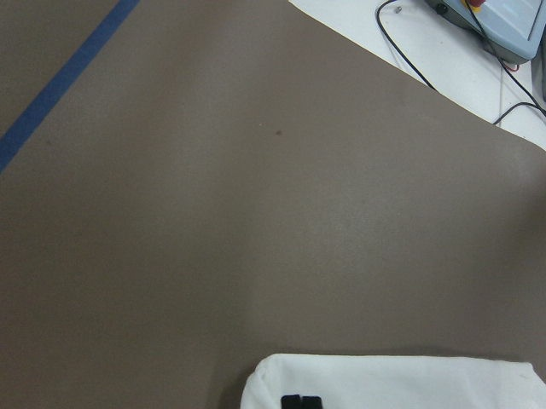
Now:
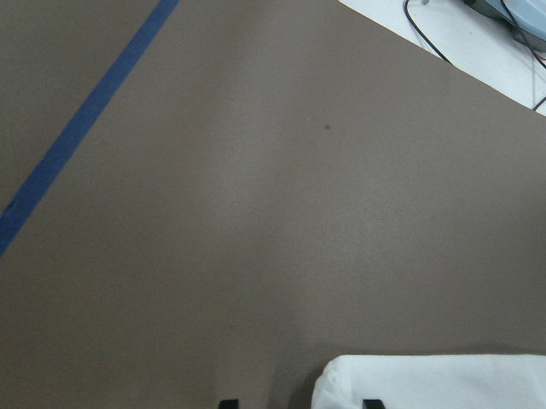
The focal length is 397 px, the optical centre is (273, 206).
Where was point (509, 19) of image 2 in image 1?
[479, 29]
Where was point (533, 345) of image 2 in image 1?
[469, 348]
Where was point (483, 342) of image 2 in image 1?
[419, 344]
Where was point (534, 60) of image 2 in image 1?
[503, 71]
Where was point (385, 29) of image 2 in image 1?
[344, 38]
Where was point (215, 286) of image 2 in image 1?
[154, 286]
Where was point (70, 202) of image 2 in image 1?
[11, 200]
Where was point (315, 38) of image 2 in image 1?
[273, 45]
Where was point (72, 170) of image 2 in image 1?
[16, 169]
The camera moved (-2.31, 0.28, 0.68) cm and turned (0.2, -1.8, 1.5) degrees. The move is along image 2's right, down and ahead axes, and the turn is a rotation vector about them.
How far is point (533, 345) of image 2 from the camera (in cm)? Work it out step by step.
Same point in image 1: (469, 348)
Lens distortion: small
With the camera's turn undone = (469, 348) rotated by (-0.2, 1.8, -1.5) degrees = (489, 346)
Disparity in x = 489 - 533 = -44 px
Pixels from centre = 489 - 273 = 216 px
Depth = (focal length * move right - pixels from centre * move ahead) / disparity = (397 * (-2.31) - 216 * 0.68) / (-44) = (-917.07 - 146.88) / (-44) = -1063.95 / (-44) = 24.2 cm
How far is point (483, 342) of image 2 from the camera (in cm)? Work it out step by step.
Same point in image 1: (419, 344)
Lens distortion: small
With the camera's turn undone = (419, 344) rotated by (-0.2, 1.8, -1.5) degrees = (437, 343)
Disparity in x = 437 - 483 = -46 px
Pixels from centre = 437 - 273 = 164 px
Depth = (focal length * move right - pixels from centre * move ahead) / disparity = (397 * (-2.31) - 164 * 0.68) / (-46) = (-917.07 - 111.52) / (-46) = -1028.59 / (-46) = 22.4 cm
